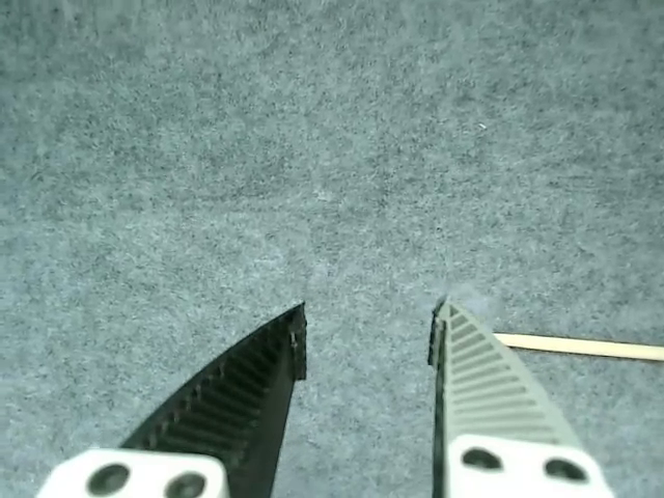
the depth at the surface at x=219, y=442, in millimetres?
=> 84 millimetres
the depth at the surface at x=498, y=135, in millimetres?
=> 180 millimetres
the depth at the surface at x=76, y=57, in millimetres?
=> 186 millimetres
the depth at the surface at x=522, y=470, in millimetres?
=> 72 millimetres
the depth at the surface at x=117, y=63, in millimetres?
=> 185 millimetres
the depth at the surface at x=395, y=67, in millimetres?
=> 177 millimetres
